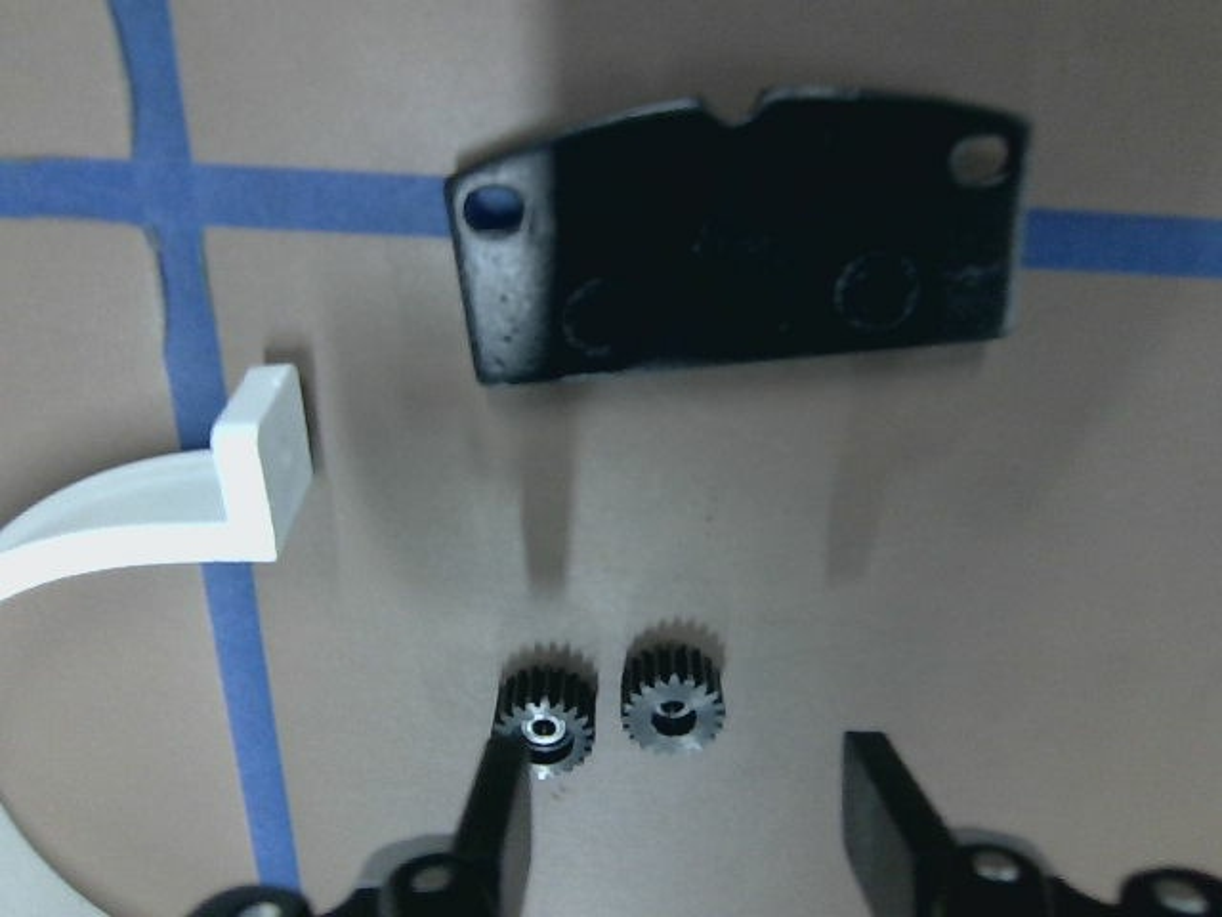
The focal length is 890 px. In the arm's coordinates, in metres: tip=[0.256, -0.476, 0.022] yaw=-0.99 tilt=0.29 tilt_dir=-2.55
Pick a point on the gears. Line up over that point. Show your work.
Gears: at (673, 696)
Spot straight below the gripper: (676, 697)
Gap right in the picture ≈ -0.001 m
Gap up in the picture ≈ 0.001 m
Picture right, in the arm's axes = (cos(yaw), sin(yaw)) = (cos(-0.99), sin(-0.99)) = (0.549, -0.836)
Picture up, in the arm's axes = (-sin(yaw), cos(yaw)) = (0.836, 0.549)
Move = gap right * picture right + gap up * picture up = -0.001 * (0.549, -0.836) + 0.001 * (0.836, 0.549) = (0.000, 0.001) m
Goal = tip + move = (0.256, -0.476) + (0.000, 0.001) = (0.256, -0.475) m
Distance to move = sqrt(0.000^2 + 0.001^2) = 0.001 m
Lined up to begin with (within 0.02 m)? 0.001 < 0.02, so yes
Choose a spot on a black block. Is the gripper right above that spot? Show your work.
Black block: at (743, 239)
Spot straight below the gripper: (676, 697)
Gap right in the picture ≈ 0.010 m
Gap up in the picture ≈ 0.093 m
Picture right, in the arm's axes = (cos(yaw), sin(yaw)) = (cos(-0.99), sin(-0.99)) = (0.549, -0.836)
Picture up, in the arm's axes = (-sin(yaw), cos(yaw)) = (0.836, 0.549)
Move = gap right * picture right + gap up * picture up = 0.010 * (0.549, -0.836) + 0.093 * (0.836, 0.549) = (0.083, 0.043) m
Goal = tip + move = (0.256, -0.476) + (0.083, 0.043) = (0.339, -0.433) m
Distance to move = sqrt(0.083^2 + 0.043^2) = 0.093 m
Lined up (within 0.02 m)? 0.093 >= 0.02, so no
